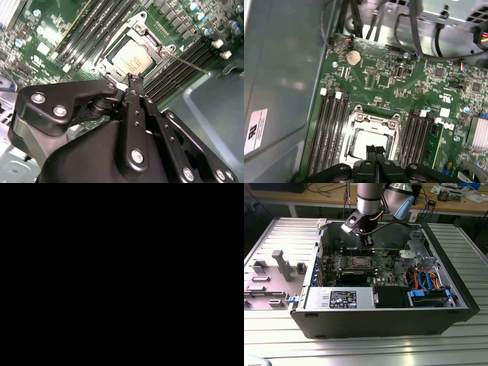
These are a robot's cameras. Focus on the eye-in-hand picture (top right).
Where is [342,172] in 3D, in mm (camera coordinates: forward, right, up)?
(97, -16, -51)

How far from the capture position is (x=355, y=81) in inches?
8.42

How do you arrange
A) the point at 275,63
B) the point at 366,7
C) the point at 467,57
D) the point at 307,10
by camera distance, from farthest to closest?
the point at 366,7 > the point at 467,57 > the point at 307,10 > the point at 275,63

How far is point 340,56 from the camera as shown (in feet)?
0.699

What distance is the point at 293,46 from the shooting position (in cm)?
12.9

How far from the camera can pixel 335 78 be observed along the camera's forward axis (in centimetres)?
21.4

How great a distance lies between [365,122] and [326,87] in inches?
2.92

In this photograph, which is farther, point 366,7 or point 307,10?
point 366,7

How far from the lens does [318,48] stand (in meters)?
0.190

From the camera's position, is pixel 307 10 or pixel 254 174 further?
pixel 307 10

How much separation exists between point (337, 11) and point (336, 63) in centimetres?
7.9

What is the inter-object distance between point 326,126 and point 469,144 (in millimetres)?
204

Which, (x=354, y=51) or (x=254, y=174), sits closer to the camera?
(x=254, y=174)

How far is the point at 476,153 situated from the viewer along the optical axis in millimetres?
217

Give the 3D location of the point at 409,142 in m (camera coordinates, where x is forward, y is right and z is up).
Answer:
(0.214, 0.062, -0.069)

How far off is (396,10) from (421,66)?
0.307 ft

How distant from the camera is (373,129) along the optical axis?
0.686 feet

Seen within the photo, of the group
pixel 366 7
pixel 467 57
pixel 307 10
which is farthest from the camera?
pixel 366 7

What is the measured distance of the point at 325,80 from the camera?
0.701 feet

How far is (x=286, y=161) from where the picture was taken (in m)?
0.180

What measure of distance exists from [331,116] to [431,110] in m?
0.142

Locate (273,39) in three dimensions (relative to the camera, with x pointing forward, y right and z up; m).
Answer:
(0.101, -0.063, 0.037)

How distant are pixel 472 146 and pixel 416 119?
0.084 m
